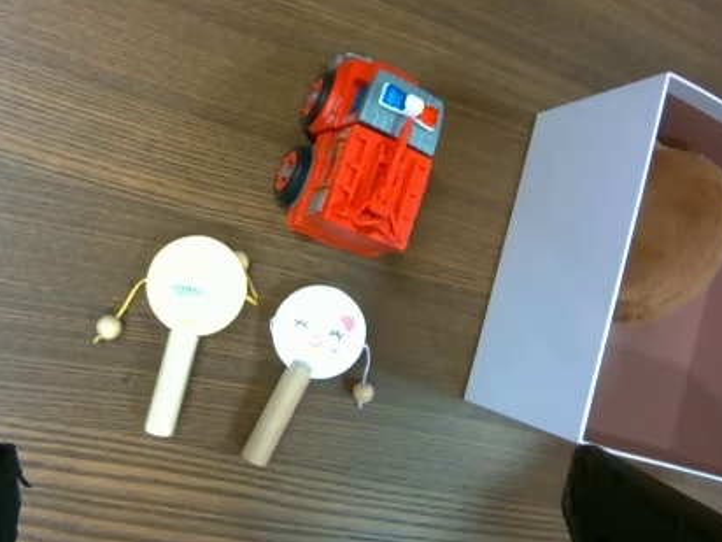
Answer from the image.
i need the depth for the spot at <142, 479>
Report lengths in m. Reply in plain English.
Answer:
The distance from the camera to the spot at <142, 479> is 0.281 metres.
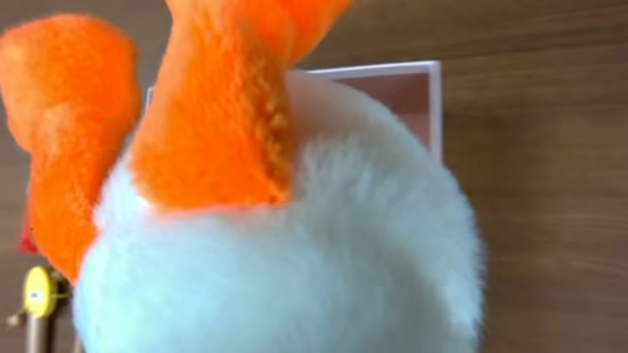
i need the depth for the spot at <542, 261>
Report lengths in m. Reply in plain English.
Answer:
The distance from the camera to the spot at <542, 261> is 0.294 metres.
